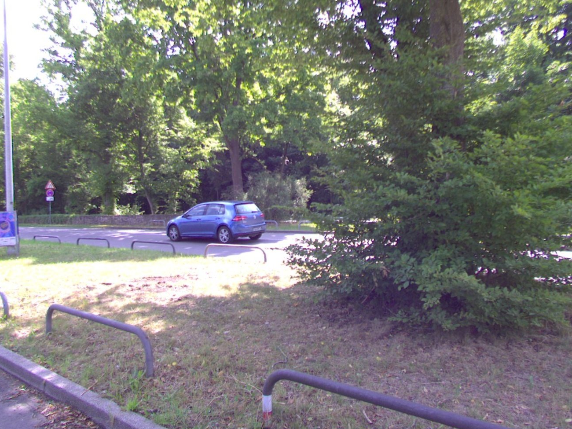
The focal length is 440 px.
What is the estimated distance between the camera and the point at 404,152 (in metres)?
5.14

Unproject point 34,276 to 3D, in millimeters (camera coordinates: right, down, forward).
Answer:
(-4804, 1152, 8110)

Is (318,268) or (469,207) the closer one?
(469,207)

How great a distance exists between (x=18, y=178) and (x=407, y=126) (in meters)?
47.3

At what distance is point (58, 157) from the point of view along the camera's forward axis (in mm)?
39782

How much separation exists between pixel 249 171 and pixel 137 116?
17424mm

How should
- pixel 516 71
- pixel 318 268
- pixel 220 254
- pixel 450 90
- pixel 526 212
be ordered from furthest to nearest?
pixel 220 254 → pixel 318 268 → pixel 516 71 → pixel 450 90 → pixel 526 212

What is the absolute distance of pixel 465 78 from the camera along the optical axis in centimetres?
472

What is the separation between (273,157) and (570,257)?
40905 mm

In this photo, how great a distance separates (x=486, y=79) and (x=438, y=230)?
1.42m

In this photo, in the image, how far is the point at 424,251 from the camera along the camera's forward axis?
4535 millimetres

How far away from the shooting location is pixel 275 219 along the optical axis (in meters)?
14.7

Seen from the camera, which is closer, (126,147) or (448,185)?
(448,185)

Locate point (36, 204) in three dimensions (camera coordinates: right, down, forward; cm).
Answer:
(-2647, -97, 4474)

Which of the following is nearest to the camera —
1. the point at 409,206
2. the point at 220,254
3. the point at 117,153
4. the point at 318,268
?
the point at 409,206

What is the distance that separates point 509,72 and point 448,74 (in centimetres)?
138

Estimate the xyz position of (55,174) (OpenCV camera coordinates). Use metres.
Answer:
(-20.34, -3.38, 37.31)

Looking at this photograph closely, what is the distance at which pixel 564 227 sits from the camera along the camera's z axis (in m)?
3.87

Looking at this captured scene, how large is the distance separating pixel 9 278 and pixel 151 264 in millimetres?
2638

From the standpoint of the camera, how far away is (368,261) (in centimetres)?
475

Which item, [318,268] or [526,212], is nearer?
[526,212]

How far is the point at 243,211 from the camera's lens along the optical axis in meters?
14.3

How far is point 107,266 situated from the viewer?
9.03 m
